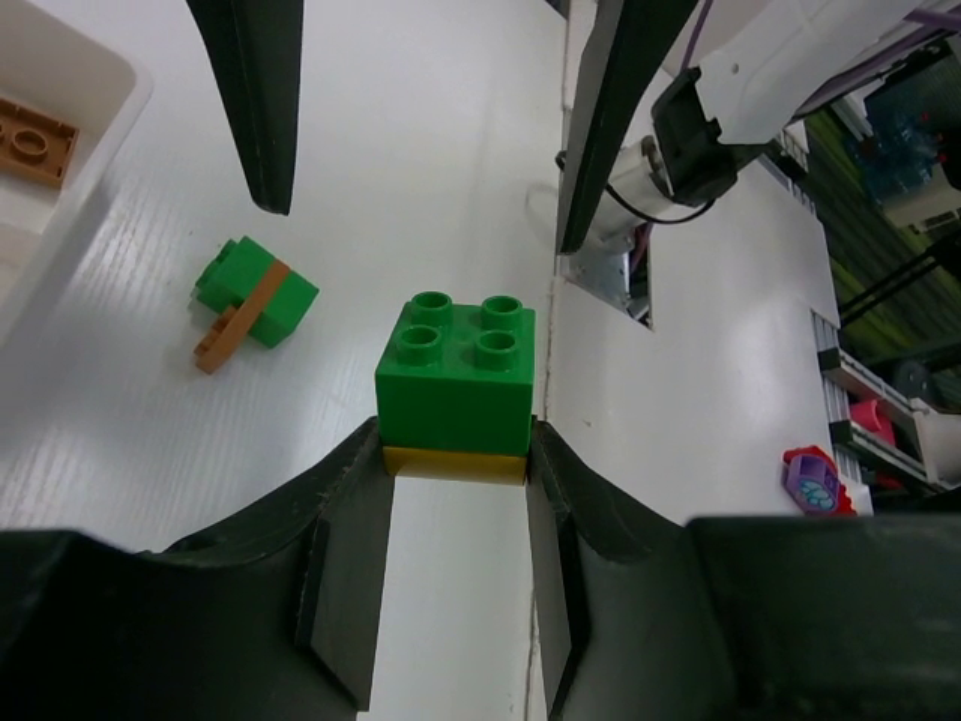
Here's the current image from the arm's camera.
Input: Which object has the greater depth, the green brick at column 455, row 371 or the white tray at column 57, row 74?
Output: The white tray is further.
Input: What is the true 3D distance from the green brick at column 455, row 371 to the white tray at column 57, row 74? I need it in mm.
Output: Somewhere around 278 millimeters.
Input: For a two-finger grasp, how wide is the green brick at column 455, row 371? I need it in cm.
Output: roughly 3.1 centimeters
